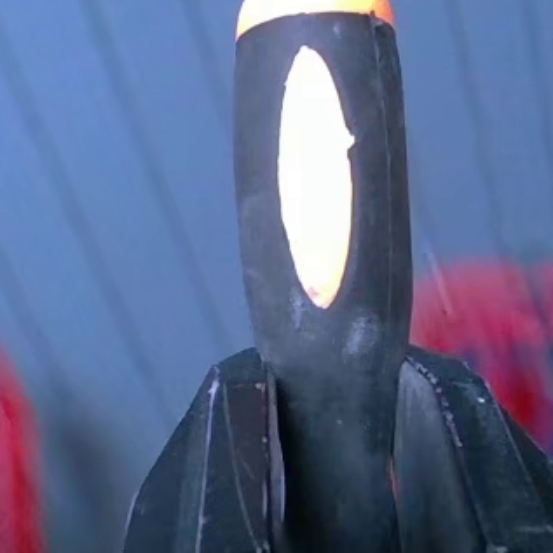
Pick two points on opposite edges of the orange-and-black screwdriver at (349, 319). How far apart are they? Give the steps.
Real size ≈ 2.1 cm
Endpoints: (253, 325), (408, 317)
Apparent size = √((408 - 253)² + (325 - 317)²) = 155 px
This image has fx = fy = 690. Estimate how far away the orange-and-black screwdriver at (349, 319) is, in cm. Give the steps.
Distance from the camera = focal length · real size / apparent size = 690 · 2.1 / 155 = 9.3 cm
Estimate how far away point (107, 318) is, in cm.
21.2
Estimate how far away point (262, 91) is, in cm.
8.9
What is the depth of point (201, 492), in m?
0.069
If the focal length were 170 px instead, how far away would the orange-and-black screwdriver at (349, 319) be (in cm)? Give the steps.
Distance from the camera = focal length · real size / apparent size = 170 · 2.1 / 155 = 2.3 cm
